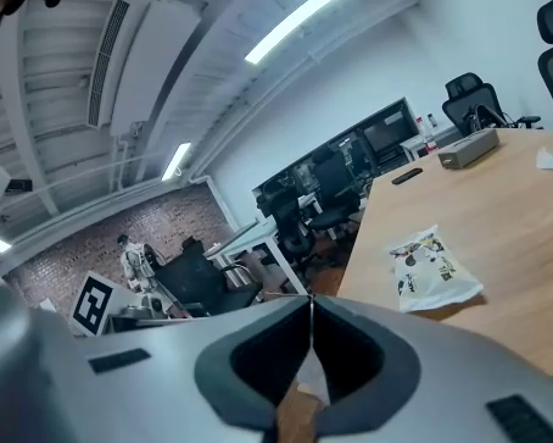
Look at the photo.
Query: Is the surface at 233,181 in excess of 7 m from the lens?
Result: No
Query: Is the surface at 334,93 in excess of 1.3 m from the lens?
Result: Yes
Query: Is the surface at 327,206 in excess of 3 m from the lens?
Result: No
Query: Is the surface at 327,186 in excess of 1 m from the lens?
Result: Yes
Query: Is the surface at 289,134 in excess of 2 m from the lens?
Result: Yes
